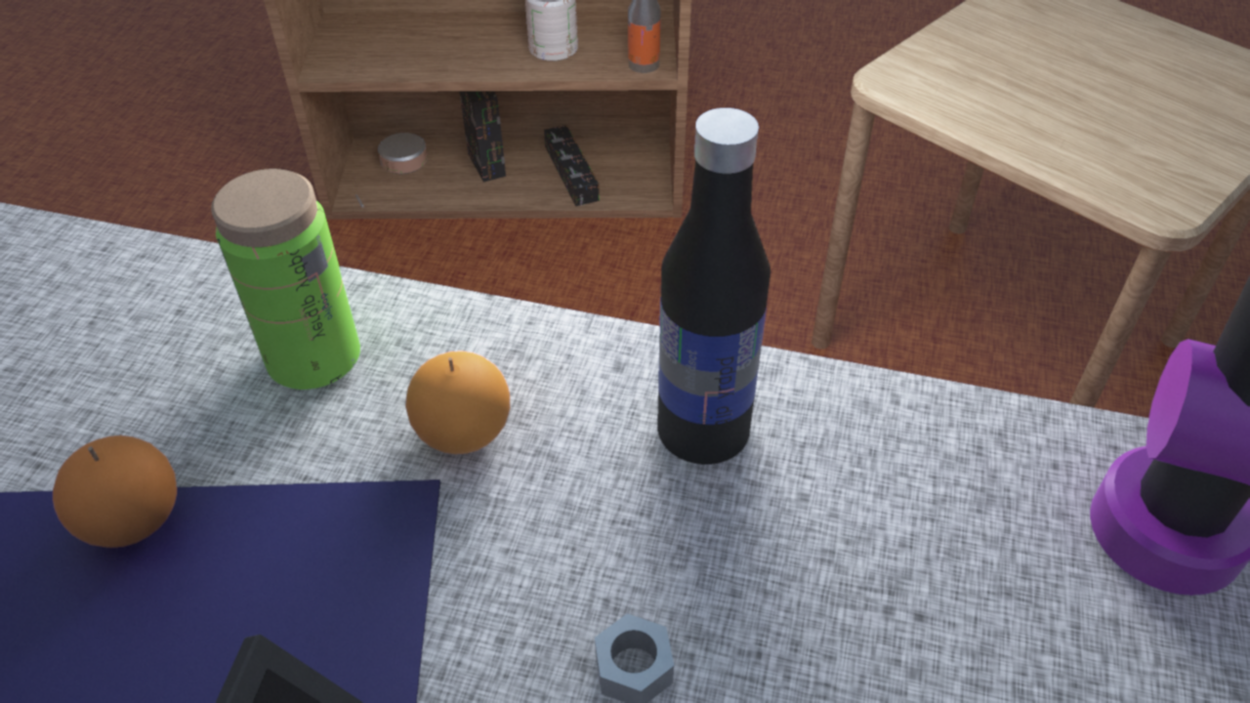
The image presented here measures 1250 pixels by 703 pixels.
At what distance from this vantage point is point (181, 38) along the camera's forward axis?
2234 mm

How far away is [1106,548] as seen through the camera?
60.2 centimetres

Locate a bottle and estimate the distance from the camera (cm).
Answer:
(713,300), 55.2 cm

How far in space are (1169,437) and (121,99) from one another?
6.823ft

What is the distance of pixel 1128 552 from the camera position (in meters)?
0.587

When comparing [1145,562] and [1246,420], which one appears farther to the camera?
[1145,562]

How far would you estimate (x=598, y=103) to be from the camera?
1.899 metres

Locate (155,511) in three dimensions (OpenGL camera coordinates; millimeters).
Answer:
(-265, -90, -592)

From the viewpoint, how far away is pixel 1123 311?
1.171 meters

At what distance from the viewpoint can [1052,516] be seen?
627mm

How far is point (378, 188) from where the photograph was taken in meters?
1.851

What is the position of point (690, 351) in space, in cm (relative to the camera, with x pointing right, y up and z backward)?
(3.7, 0.0, -58.3)

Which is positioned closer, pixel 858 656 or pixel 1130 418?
pixel 858 656

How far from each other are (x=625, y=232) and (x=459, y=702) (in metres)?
1.303

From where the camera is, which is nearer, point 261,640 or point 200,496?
point 261,640

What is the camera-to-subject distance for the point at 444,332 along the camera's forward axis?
2.411ft

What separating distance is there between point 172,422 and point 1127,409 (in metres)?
1.319

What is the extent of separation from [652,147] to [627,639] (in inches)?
57.81
